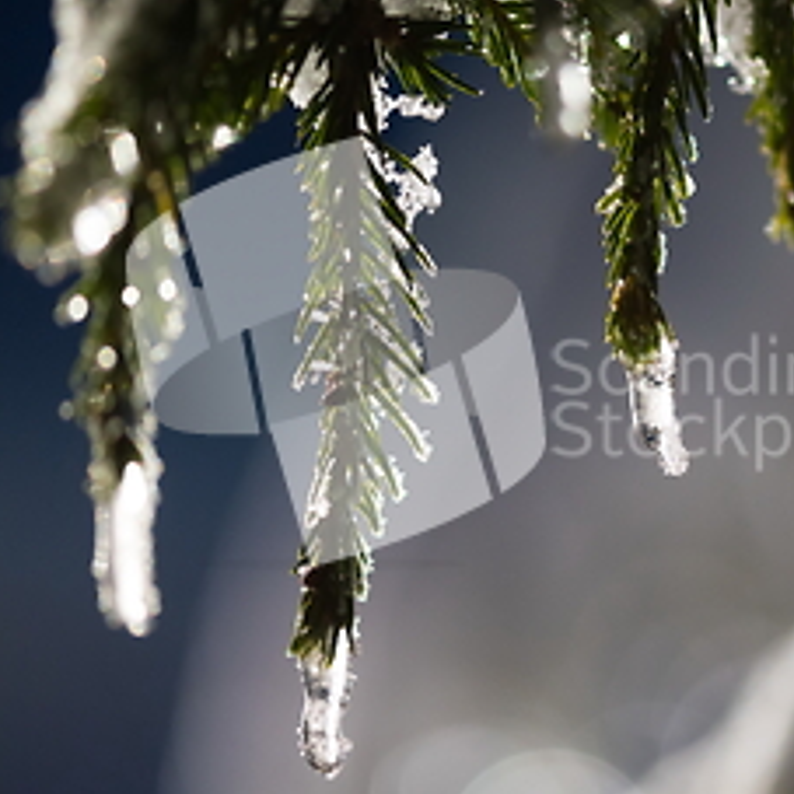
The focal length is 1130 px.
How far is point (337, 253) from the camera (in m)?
0.202
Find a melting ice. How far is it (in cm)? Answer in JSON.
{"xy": [327, 708], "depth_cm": 22.1}
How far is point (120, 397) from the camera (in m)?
0.163
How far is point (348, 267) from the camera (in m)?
0.201
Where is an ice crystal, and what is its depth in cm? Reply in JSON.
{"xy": [127, 550], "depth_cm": 17.3}
